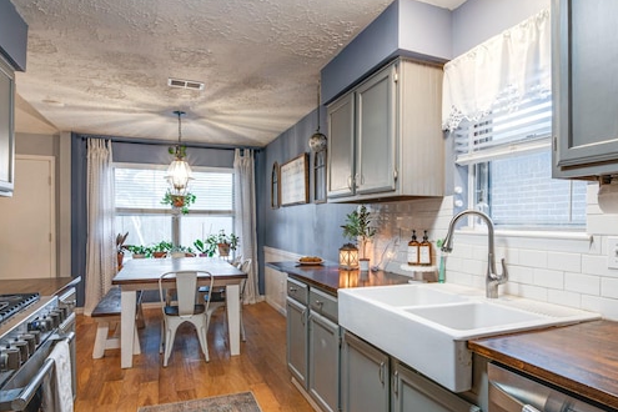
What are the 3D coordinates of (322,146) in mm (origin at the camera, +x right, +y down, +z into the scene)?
(129, -529, 3699)

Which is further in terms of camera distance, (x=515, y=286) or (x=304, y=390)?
(x=304, y=390)

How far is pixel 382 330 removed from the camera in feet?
5.33

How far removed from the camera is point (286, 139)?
5.26 metres

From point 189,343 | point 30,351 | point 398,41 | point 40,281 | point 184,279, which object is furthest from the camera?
point 189,343

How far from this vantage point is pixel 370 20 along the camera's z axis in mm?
2419

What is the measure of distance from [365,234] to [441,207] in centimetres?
81

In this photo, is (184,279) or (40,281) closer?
(40,281)

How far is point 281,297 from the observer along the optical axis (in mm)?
5229

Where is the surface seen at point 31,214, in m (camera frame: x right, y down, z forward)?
(-3.53, 0.11, 5.45)

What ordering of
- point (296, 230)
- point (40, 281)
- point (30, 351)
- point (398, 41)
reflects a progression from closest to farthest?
point (30, 351) < point (398, 41) < point (40, 281) < point (296, 230)

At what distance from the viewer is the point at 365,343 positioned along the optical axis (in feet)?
6.19

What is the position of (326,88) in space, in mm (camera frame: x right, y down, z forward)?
(135, -874, 3073)

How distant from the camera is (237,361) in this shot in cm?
355

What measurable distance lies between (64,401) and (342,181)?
1.91 meters

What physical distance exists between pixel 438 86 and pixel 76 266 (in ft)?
16.9

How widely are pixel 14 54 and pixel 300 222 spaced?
121 inches

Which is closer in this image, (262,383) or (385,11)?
(385,11)

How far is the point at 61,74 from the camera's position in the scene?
3.36m

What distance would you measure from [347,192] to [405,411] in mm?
1465

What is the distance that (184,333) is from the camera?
175 inches

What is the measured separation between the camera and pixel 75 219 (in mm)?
5547

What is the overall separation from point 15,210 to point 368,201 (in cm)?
480
